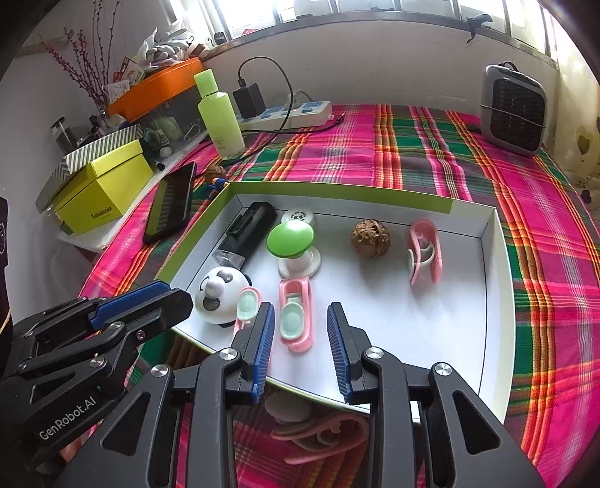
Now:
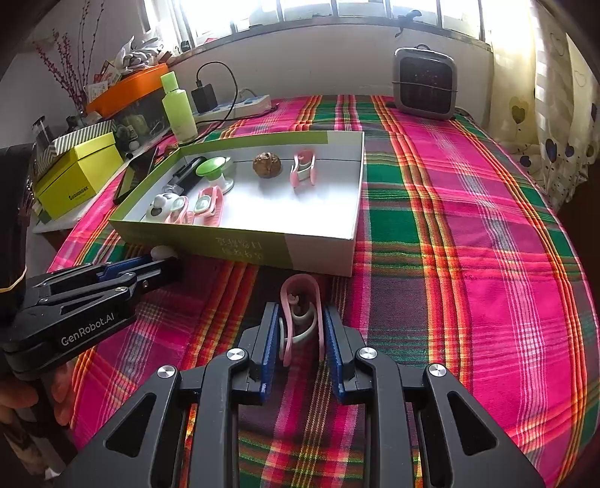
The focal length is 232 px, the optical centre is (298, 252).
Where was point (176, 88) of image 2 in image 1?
[216, 91]
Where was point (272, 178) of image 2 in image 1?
[378, 260]
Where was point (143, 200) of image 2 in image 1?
[187, 264]
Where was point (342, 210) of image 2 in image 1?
[471, 330]
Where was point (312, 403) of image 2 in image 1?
out of view
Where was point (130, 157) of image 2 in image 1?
[161, 168]
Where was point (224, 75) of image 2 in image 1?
[272, 73]
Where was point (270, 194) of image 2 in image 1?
[379, 292]
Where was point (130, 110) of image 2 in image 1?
[159, 112]
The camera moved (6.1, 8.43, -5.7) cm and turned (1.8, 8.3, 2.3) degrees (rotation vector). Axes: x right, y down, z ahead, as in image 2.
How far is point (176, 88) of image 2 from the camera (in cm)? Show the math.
Same point in image 1: (216, 91)
Lens distortion: too large to triangulate
Depth ≈ 30.9 cm
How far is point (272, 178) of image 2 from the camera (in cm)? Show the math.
Same point in image 1: (378, 260)
Lens distortion: small
Without the rotation = (378, 260) rotated by (-1.8, -8.3, -2.3) degrees = (342, 264)
Disparity in y = 264 − 178 = 86 px
Pixels from centre = 264 − 252 = 12 px
Depth = (focal length × move down − pixels from centre × move ahead) ÷ disparity = (232 × 8.43 − 12 × (-5.7)) ÷ 86 = (1955.76 − (-68.4)) ÷ 86 = 2024.16 ÷ 86 = 23.5 cm
